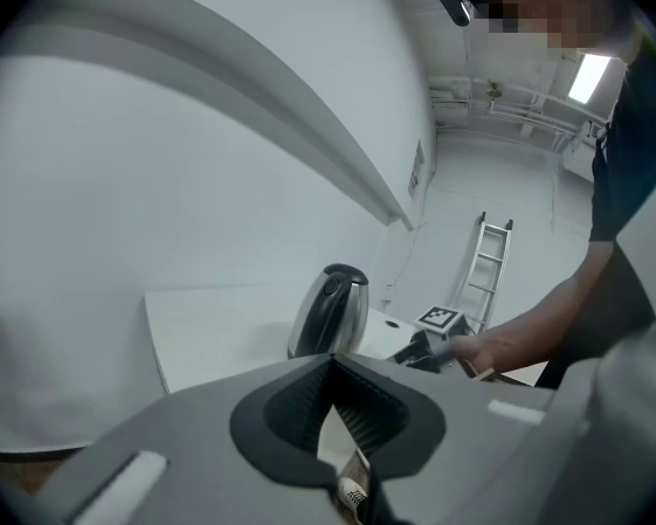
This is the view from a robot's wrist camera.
Q1. Tell me the distance from the viewpoint to point [317, 287].
A1. 12.4 in.

Q2. Tell me the distance from the viewpoint to point [478, 241].
A2. 62.6 in.

Q3. Tell me the distance from the viewpoint to the kettle near [331, 312].
A3. 9.6 in.

Q4. Tell me the distance from the viewpoint to point [465, 208].
A4. 69.5 in.

